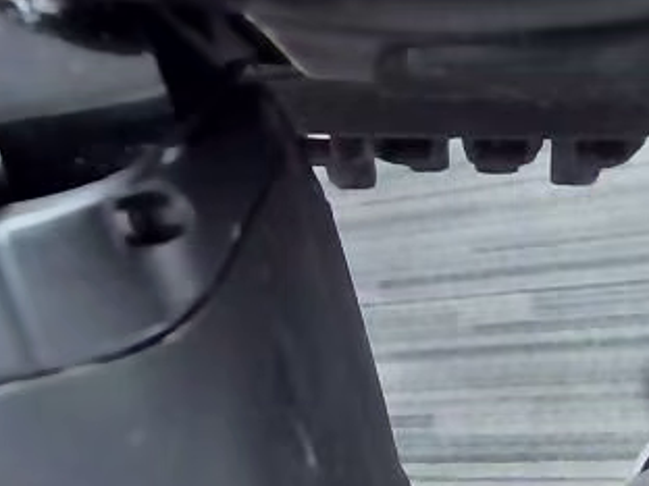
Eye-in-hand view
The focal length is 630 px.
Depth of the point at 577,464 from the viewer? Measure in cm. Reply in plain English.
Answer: Around 55.4 cm.
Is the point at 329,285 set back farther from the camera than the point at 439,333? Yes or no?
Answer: no
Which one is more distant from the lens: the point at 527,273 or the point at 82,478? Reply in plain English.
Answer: The point at 527,273 is the farther one.
